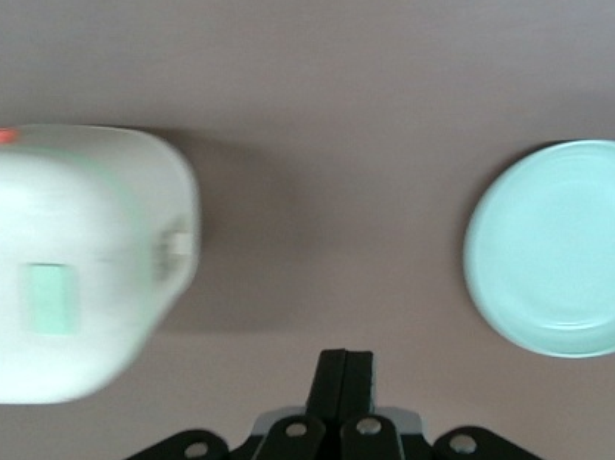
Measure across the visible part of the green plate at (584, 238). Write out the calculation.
Actual size ~ 19.7 cm
Edges: (584, 140), (584, 356)
Size in the image = 356 - 140 = 216 px
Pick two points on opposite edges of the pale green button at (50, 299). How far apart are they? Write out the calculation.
Actual size ~ 2.8 cm
Edges: (27, 299), (75, 299)
Size in the image = 75 - 27 = 48 px
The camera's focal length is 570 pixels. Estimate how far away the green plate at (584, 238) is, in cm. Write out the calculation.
Distance from the camera = focal length * actual size / size in the image = 570 * 19.7 / 216 = 52.0 cm
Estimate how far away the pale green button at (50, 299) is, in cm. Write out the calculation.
Distance from the camera = focal length * actual size / size in the image = 570 * 2.8 / 48 = 33.2 cm
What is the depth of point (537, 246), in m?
0.507
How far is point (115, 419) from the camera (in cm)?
55.0
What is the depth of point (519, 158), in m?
0.498
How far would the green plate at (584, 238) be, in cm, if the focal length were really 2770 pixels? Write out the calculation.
Distance from the camera = focal length * actual size / size in the image = 2770 * 19.7 / 216 = 252.6 cm
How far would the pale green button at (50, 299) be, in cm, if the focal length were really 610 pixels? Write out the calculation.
Distance from the camera = focal length * actual size / size in the image = 610 * 2.8 / 48 = 35.6 cm
